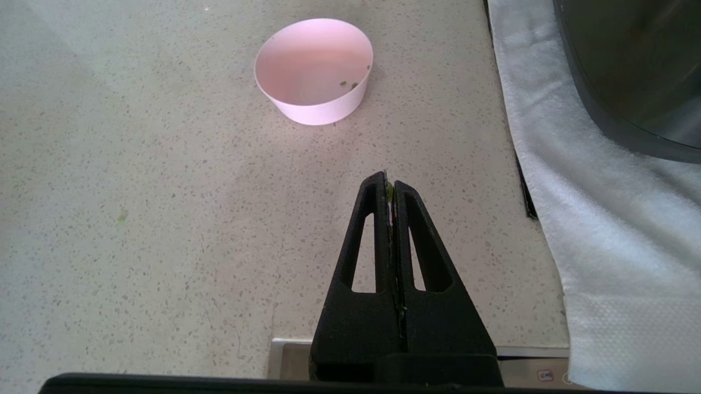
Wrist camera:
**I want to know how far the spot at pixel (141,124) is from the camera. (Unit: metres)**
0.387 metres

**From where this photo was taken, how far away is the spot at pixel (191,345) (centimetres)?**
29.2 centimetres

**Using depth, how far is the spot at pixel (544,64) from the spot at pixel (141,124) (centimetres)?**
42.7 centimetres

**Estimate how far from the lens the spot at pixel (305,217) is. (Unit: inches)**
12.9 inches

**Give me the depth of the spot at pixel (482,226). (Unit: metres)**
0.304 metres

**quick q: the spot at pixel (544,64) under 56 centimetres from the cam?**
yes

